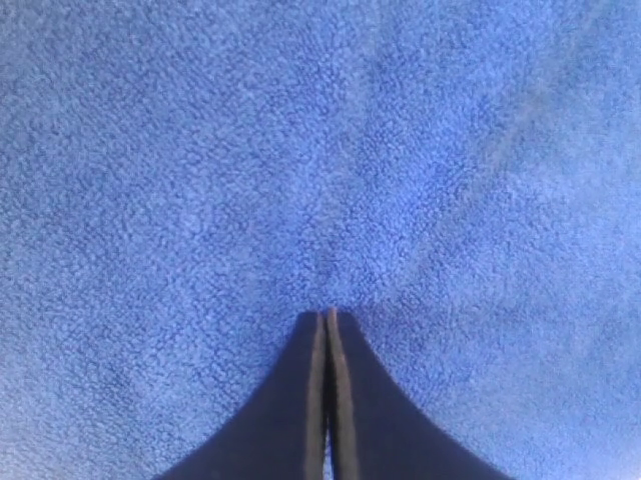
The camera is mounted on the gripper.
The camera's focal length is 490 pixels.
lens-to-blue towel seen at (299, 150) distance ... 10.5 centimetres
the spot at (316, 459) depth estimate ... 6.5 centimetres
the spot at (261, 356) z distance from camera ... 11.3 centimetres
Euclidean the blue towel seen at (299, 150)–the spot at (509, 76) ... 5.0 centimetres
